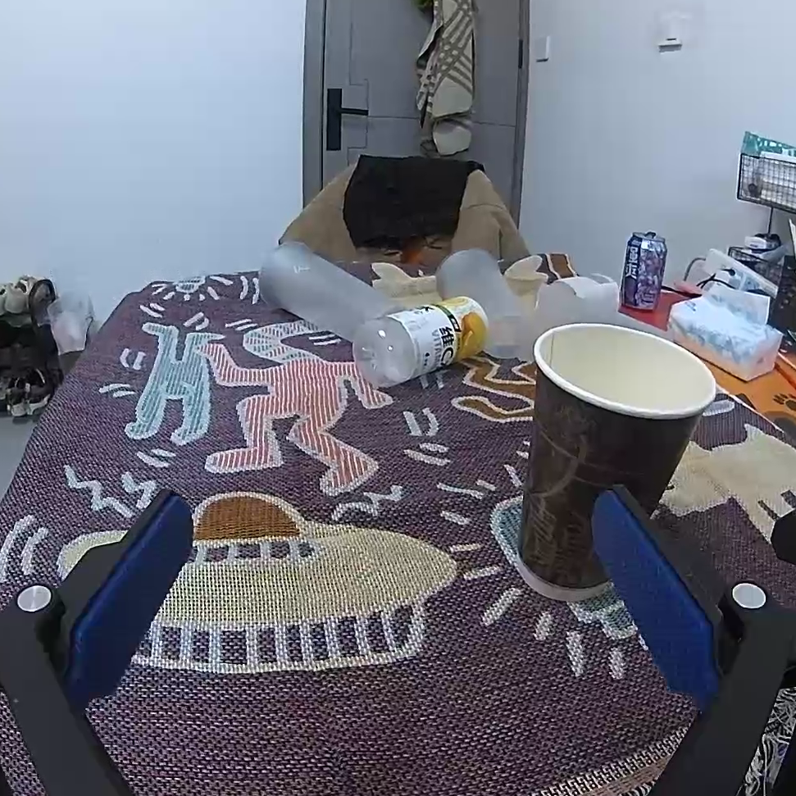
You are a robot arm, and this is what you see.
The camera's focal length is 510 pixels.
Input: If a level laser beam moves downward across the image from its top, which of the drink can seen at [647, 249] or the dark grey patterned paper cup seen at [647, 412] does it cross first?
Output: the drink can
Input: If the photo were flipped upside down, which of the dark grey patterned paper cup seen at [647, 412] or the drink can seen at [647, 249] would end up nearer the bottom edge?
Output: the drink can
